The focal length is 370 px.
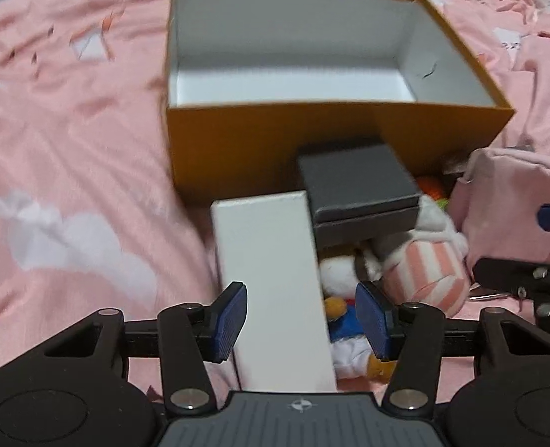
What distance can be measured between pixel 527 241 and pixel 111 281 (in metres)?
0.308

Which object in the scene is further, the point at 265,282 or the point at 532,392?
the point at 265,282

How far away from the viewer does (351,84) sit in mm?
425

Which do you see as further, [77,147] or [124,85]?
[124,85]

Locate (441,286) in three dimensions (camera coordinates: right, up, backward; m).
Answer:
(0.109, -0.043, -0.226)

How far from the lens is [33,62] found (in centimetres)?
40.3

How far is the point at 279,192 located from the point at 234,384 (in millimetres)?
162

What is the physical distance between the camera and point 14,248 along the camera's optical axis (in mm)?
183

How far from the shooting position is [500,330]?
0.264 feet

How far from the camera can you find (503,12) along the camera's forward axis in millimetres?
636

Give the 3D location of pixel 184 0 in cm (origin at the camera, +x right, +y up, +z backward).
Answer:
(-10.1, 23.6, -33.9)

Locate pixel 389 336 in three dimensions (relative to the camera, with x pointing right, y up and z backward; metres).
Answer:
(0.031, -0.032, -0.097)

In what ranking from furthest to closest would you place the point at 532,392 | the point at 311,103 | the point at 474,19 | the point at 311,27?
the point at 474,19 → the point at 311,27 → the point at 311,103 → the point at 532,392

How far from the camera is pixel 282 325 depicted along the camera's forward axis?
8.83 inches

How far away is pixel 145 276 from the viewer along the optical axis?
23.5cm

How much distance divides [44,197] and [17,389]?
0.732ft

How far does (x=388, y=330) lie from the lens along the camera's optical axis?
0.099 metres

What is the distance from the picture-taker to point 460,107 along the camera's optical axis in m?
0.259

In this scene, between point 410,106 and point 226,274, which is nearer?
point 226,274

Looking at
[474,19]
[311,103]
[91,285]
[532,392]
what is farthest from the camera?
[474,19]

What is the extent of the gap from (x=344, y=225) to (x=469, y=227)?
4.58 inches

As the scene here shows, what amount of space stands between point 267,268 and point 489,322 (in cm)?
15.5

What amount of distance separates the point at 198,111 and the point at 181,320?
0.157 m
